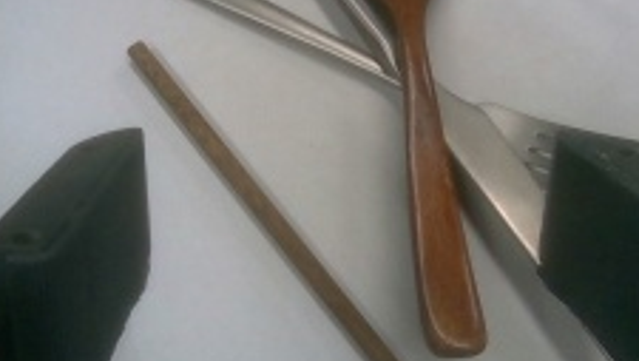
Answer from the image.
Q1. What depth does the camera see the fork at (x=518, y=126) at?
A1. 203 mm

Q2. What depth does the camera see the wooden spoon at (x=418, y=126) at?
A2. 188 mm

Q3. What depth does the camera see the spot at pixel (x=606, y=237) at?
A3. 87 mm

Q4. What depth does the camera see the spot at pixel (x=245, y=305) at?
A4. 189 mm

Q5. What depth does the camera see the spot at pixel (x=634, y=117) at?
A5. 205 mm

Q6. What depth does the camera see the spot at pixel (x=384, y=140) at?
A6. 206 mm

